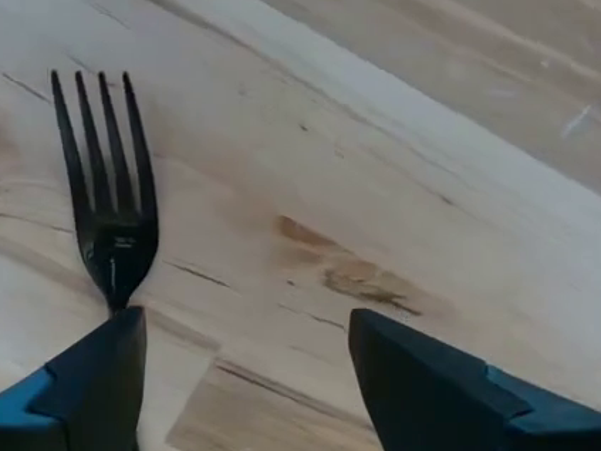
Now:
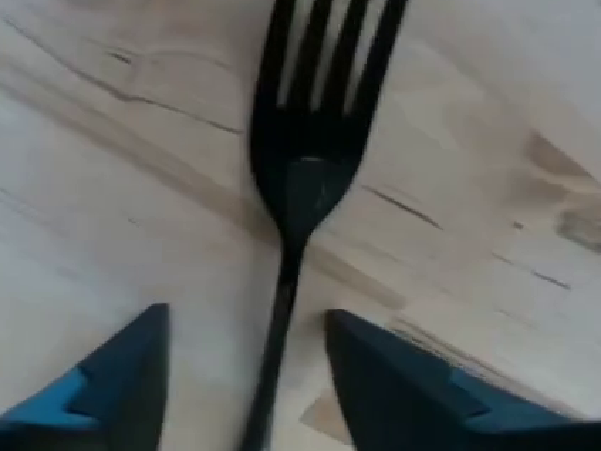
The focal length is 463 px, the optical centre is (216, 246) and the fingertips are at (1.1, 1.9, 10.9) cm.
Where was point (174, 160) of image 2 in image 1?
[32, 253]
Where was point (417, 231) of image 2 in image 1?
[214, 291]
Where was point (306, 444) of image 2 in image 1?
out of view
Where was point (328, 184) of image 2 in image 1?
[138, 259]
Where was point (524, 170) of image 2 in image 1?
[281, 241]
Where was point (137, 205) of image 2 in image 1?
[14, 285]
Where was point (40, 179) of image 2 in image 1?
out of view
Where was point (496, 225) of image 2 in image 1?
[273, 283]
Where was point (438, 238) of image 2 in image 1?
[231, 295]
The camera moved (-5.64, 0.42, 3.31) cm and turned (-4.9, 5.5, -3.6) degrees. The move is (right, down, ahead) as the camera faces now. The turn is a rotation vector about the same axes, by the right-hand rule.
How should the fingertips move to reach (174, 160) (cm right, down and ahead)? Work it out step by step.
In image 1: (32, 253)
Lens distortion: small
Corrected for the turn = (32, 253) rotated by (4.9, -5.5, 3.6) degrees = (-21, 199)
Parallax in x = -21 − 174 = -195 px
Pixels from centre = -21 − 216 = -237 px
Depth = (focal length × move right − pixels from centre × move ahead) / parallax = (463 × (-5.64) − (-237) × 3.31) / (-195) = (-2611.32 − (-784.47)) / (-195) = -1826.85 / (-195) = 9.4 cm
Right of the camera = (x − centre x) × depth / focal length = (174 − 216) × 9.4 / 463 = -0.9 cm
Down from the camera = (y − centre y) × depth / focal length = (160 − 246) × 9.4 / 463 = -1.7 cm
From the fingertips = (right, down, depth) − fingertips = (-0.9, -1.7, 9.4) − (1.1, 1.9, 10.9) = (-2.0, -3.6, -1.5) cm
Between the fingers? no
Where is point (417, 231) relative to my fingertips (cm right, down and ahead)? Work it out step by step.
In image 1: (214, 291)
Lens distortion: small
Corrected for the turn = (214, 291) rotated by (4.9, -5.5, 3.6) degrees = (168, 250)
Parallax in x = 168 − 417 = -249 px
Pixels from centre = 168 − 216 = -48 px
Depth = (focal length × move right − pixels from centre × move ahead) / parallax = (463 × (-5.64) − (-48) × 3.31) / (-249) = (-2611.32 − (-158.88)) / (-249) = -2452.44 / (-249) = 9.8 cm
Right of the camera = (x − centre x) × depth / focal length = (417 − 216) × 9.8 / 463 = 4.3 cm
Down from the camera = (y − centre y) × depth / focal length = (231 − 246) × 9.8 / 463 = -0.3 cm
From the fingertips = (right, down, depth) − fingertips = (4.3, -0.3, 9.8) − (1.1, 1.9, 10.9) = (3.2, -2.2, -1.1) cm
Between the fingers? no
